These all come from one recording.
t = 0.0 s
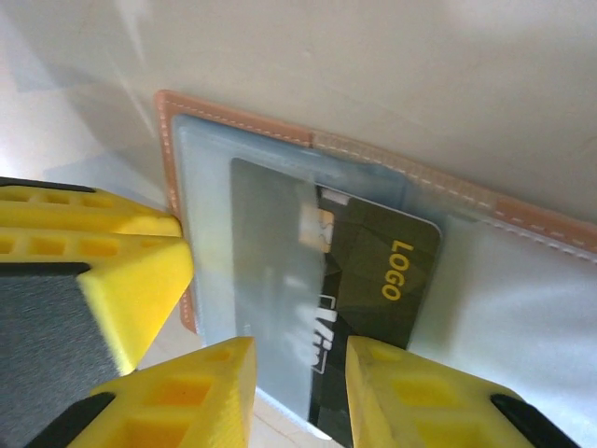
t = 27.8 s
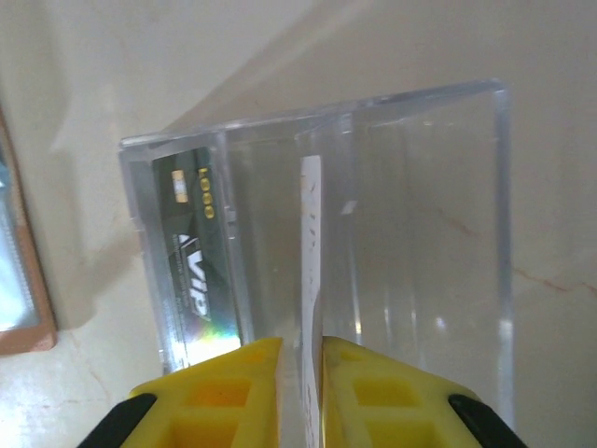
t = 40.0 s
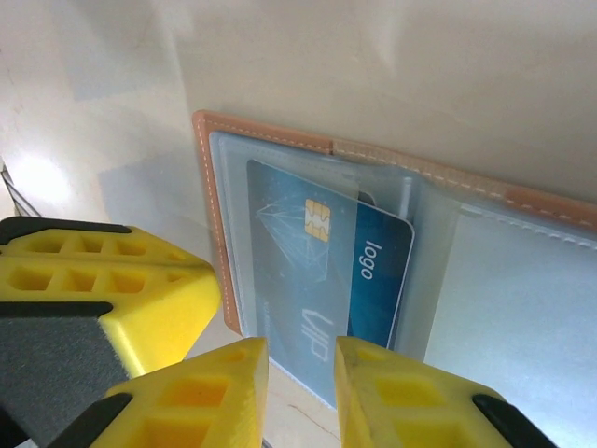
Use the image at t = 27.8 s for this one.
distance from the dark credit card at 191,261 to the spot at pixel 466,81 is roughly 12 cm
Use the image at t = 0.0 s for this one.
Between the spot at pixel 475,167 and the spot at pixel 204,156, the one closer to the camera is the spot at pixel 475,167.
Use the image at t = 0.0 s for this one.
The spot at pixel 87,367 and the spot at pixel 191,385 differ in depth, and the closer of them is the spot at pixel 191,385.
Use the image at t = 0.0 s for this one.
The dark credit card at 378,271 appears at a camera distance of 8 cm.
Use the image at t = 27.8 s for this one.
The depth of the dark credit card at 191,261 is 13 cm.
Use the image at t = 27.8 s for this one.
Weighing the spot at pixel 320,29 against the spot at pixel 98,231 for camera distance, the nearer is the spot at pixel 320,29.
